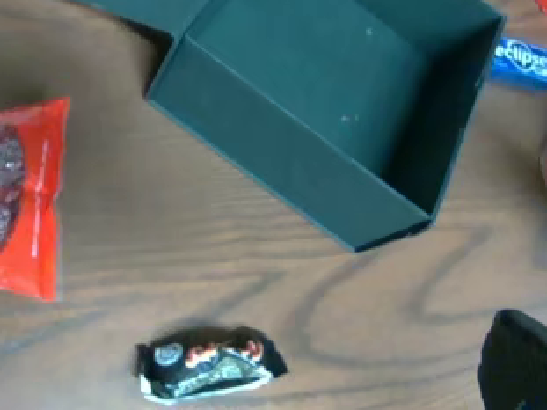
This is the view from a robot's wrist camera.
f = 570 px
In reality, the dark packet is 0.039 m wide.
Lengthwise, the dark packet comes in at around 0.079 m.
